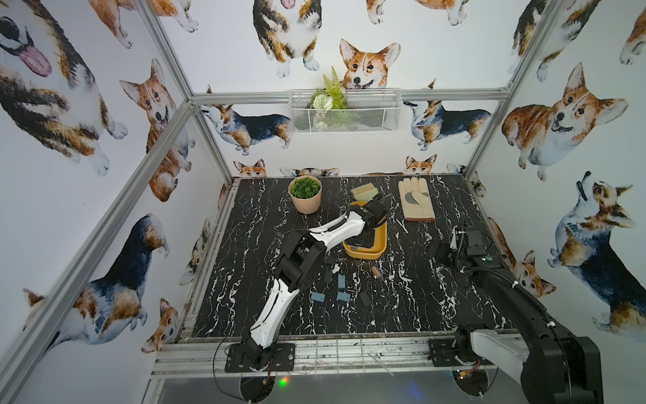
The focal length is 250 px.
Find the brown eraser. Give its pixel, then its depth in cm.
(375, 271), 92.4 cm
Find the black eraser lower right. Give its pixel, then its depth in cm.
(364, 298), 86.4 cm
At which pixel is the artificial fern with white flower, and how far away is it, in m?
(333, 96), 0.834 m
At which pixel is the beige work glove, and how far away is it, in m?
(415, 192), 1.160 m
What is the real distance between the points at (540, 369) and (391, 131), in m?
0.757
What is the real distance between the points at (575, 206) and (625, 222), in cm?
13.2
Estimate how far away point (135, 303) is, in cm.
67.3
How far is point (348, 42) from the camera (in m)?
0.832
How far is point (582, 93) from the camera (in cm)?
70.0
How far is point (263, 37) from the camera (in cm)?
80.9
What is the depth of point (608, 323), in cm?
63.6
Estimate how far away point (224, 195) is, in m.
1.237
